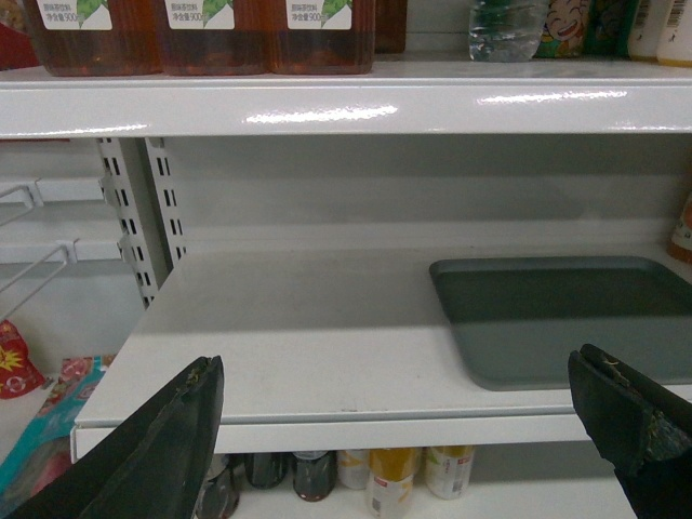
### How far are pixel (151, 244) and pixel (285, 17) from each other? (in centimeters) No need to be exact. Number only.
51

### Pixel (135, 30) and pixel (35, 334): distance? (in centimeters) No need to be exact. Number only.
71

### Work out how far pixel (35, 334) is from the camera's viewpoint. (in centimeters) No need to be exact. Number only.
77

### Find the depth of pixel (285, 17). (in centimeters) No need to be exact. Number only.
29

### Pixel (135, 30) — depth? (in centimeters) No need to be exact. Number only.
27

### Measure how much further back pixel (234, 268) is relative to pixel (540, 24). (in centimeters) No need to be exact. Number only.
28

